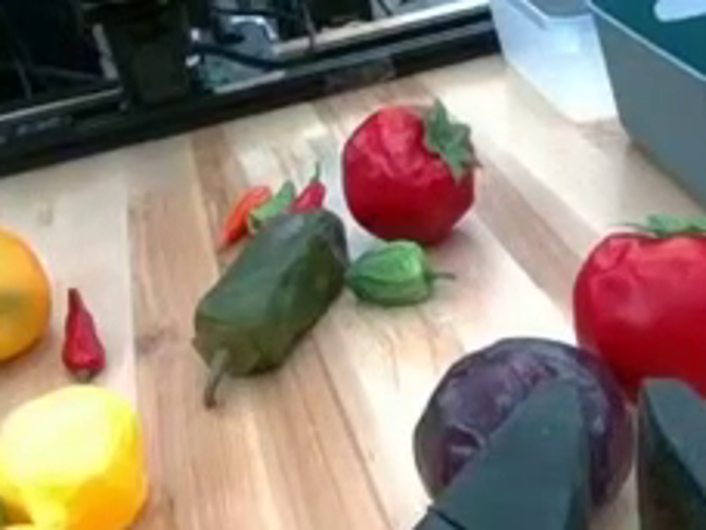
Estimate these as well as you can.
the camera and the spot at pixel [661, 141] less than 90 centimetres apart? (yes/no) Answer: Yes
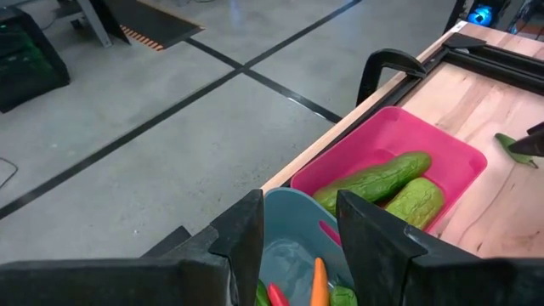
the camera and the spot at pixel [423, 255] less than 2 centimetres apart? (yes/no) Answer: No
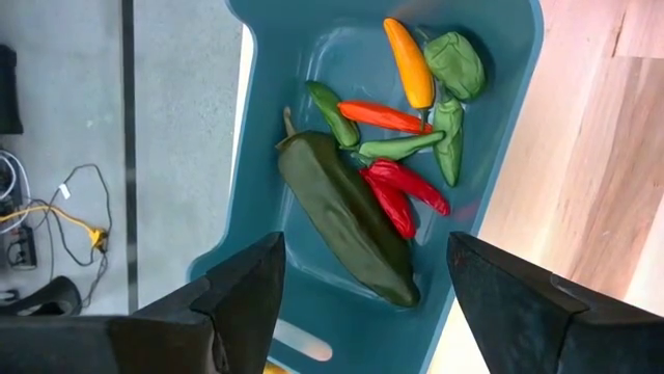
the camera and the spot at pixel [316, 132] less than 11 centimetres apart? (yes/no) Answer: No
